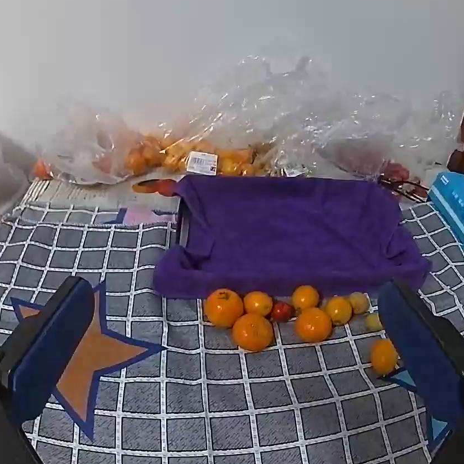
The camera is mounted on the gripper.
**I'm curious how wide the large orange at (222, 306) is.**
The large orange at (222, 306): about 1.6 in.

